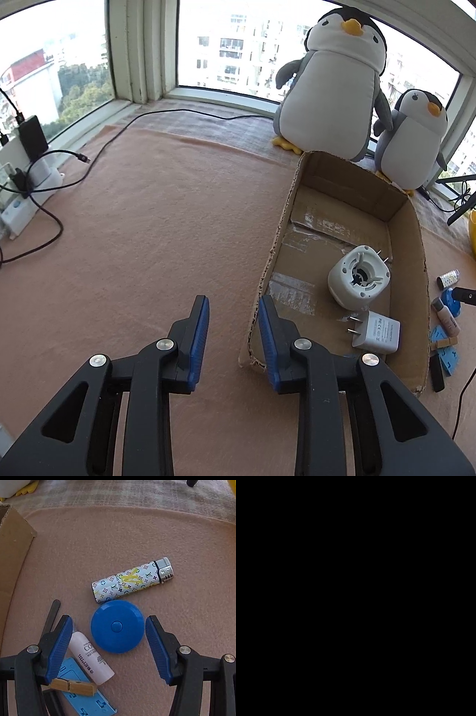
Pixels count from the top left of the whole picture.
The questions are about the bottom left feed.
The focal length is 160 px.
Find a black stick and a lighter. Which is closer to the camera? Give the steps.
Black stick: at (56, 707), depth ≈ 11.9 cm
Lighter: at (132, 580), depth ≈ 15.0 cm
Depths: 11.9 < 15.0
Closer to the camera: black stick
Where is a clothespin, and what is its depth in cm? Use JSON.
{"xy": [74, 686], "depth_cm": 12.1}
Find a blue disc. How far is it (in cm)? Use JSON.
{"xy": [117, 626], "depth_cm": 13.5}
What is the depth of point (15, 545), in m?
0.173
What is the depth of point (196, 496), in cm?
17.9
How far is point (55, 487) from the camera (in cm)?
24.4
